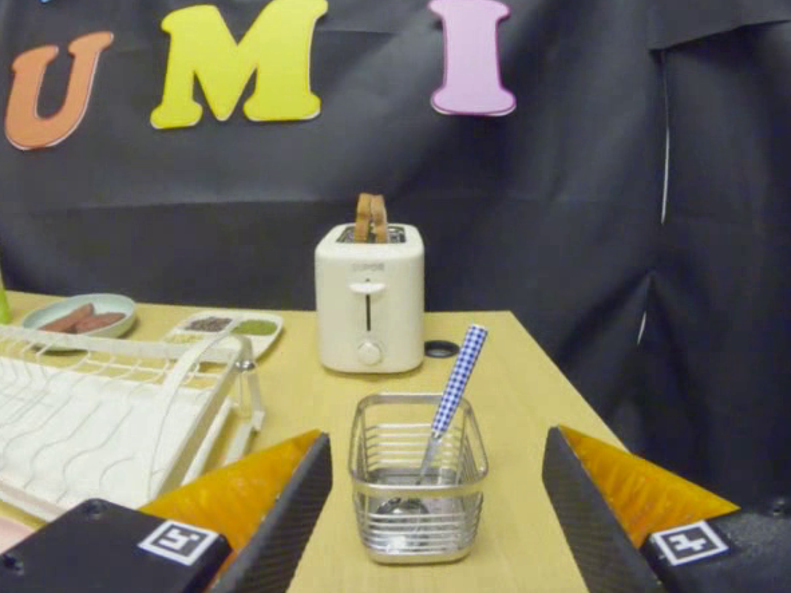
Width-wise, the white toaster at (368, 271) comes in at 11.8 centimetres.
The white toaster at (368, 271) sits 45.1 centimetres from the camera.
